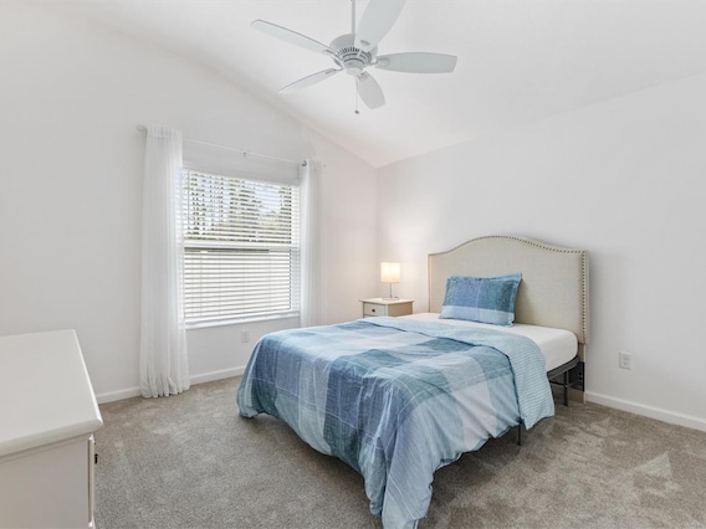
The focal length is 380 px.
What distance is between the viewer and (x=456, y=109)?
3.47m

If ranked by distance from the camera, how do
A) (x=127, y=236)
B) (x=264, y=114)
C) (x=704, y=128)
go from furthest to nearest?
(x=264, y=114)
(x=127, y=236)
(x=704, y=128)

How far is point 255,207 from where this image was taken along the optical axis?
4.02m

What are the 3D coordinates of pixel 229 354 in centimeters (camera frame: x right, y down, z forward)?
(-125, 91, 386)

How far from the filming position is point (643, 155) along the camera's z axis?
2.82 meters

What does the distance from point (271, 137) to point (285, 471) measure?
3.24 metres

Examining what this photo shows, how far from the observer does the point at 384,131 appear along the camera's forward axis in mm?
4122

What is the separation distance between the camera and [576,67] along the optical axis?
2.71 metres

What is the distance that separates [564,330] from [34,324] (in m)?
4.07

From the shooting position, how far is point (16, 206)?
2.83m

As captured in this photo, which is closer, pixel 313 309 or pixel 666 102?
pixel 666 102

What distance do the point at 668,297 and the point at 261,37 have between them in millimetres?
3669

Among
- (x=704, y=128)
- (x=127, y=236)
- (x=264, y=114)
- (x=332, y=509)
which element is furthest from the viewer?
(x=264, y=114)

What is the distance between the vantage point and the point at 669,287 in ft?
8.90

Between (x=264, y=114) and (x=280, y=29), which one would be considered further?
(x=264, y=114)

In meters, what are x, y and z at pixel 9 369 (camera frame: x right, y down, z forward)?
(-1.00, 0.31, 1.12)

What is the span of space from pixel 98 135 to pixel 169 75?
2.80 feet

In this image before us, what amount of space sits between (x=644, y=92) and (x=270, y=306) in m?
3.77

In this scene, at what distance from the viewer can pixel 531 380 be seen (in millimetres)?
2275

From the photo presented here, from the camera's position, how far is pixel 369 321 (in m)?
3.24

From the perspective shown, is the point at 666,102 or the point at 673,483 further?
the point at 666,102

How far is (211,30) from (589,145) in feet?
10.6

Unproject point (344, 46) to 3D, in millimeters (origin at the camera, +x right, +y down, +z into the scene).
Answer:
(-43, -1167, 2040)
